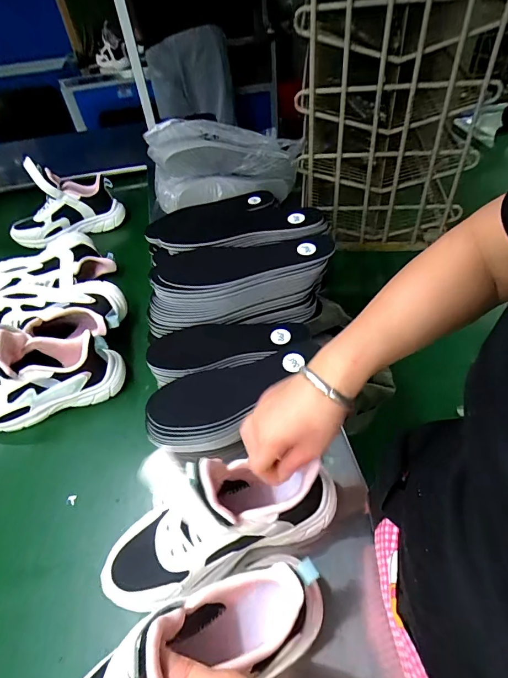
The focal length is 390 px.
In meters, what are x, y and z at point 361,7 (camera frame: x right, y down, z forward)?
(0.326, -1.005, 1.168)

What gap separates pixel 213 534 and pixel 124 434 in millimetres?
256

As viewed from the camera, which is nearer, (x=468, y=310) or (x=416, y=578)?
(x=416, y=578)

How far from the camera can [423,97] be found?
1.34 metres

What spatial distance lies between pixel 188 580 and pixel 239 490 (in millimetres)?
103

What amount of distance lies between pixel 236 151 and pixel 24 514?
713 millimetres

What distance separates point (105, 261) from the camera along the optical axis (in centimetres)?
76.3

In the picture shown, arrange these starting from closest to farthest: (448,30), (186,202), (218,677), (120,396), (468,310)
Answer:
(218,677) → (468,310) → (120,396) → (186,202) → (448,30)

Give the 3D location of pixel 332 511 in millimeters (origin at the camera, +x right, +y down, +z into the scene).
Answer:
(83, 182, 411)

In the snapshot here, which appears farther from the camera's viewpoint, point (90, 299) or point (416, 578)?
point (90, 299)

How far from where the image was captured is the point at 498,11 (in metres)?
1.19

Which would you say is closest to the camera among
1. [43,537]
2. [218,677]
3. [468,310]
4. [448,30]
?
[218,677]

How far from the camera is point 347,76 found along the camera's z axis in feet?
4.13

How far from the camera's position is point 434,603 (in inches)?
9.79

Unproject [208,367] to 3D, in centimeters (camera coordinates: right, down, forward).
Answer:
(-5.9, 3.7, 50.8)

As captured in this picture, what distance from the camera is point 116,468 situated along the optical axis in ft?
1.75

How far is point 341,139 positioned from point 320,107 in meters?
0.15

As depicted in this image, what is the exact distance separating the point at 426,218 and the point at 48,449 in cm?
161.8

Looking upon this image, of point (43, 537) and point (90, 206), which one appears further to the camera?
point (90, 206)

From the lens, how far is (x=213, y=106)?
1.86 metres

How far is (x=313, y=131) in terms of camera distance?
4.603 feet

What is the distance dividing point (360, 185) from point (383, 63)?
43.0cm

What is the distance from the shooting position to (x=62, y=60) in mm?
2212
